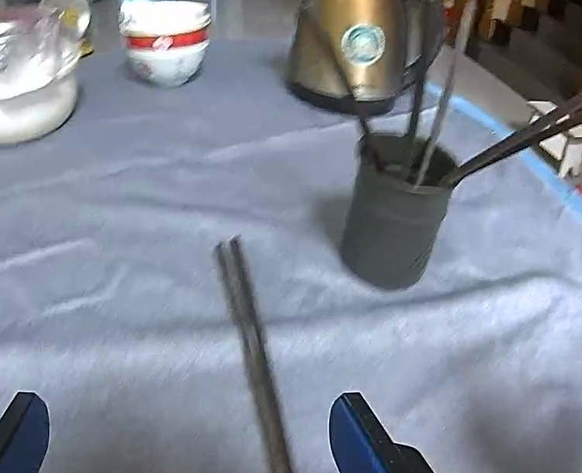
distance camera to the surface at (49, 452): 0.233 meters.
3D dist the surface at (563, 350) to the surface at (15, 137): 0.609 meters.
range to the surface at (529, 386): 0.316 meters.
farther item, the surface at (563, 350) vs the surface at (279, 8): The surface at (279, 8).
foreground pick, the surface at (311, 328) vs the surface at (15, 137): The surface at (311, 328).
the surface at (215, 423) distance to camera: 0.270 meters.
